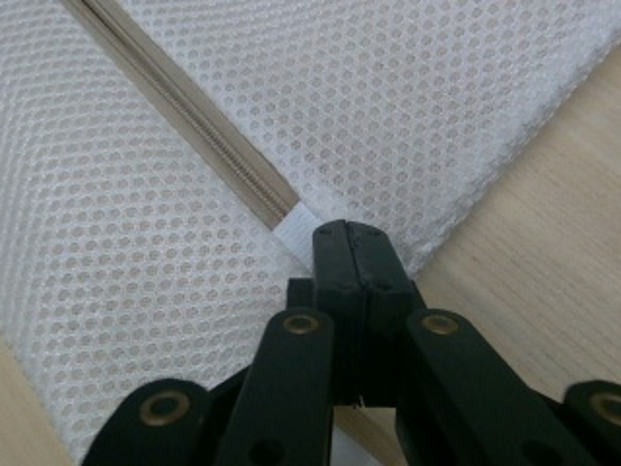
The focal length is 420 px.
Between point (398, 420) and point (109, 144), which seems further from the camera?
point (109, 144)

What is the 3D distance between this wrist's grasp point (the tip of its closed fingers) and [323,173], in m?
0.02

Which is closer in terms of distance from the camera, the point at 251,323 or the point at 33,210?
the point at 251,323

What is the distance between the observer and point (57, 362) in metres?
0.12

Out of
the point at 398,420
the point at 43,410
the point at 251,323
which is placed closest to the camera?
the point at 398,420

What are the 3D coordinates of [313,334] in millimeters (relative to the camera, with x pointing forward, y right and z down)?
(67, 0, 16)

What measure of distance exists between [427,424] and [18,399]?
119 mm

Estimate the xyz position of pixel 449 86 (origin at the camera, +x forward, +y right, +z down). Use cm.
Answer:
(11.4, 3.8, -4.0)

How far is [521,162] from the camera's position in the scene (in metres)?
0.11

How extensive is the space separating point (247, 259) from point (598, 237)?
90 mm

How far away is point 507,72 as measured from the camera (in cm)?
11.3

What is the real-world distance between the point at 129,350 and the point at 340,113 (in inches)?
3.41

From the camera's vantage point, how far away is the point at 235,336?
0.10 m

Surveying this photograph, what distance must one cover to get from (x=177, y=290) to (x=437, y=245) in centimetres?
7.0

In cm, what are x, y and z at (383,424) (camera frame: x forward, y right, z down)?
(10.5, 1.8, 4.8)

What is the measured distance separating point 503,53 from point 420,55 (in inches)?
0.88

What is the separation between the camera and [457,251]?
110mm

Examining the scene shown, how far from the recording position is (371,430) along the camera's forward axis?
0.344ft

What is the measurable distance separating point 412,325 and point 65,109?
12.4 cm

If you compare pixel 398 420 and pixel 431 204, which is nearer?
pixel 398 420

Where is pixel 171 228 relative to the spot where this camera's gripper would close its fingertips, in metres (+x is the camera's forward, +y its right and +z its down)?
(0.006, -0.048, -0.008)

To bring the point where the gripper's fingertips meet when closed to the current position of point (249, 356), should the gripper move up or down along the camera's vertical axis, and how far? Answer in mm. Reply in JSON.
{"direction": "down", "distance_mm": 21}

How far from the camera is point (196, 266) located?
11.5 cm

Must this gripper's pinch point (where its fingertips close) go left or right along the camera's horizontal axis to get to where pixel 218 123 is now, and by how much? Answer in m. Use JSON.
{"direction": "left", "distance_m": 0.035}

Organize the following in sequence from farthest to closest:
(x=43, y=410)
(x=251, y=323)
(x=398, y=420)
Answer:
(x=43, y=410) > (x=251, y=323) > (x=398, y=420)

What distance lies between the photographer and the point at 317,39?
123 mm

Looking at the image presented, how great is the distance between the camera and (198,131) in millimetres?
123
